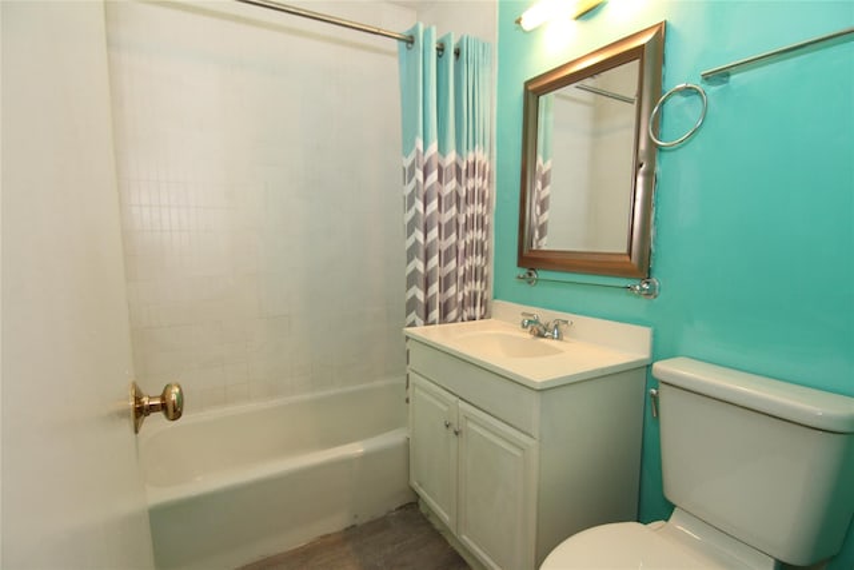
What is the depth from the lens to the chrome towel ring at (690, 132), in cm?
123.7
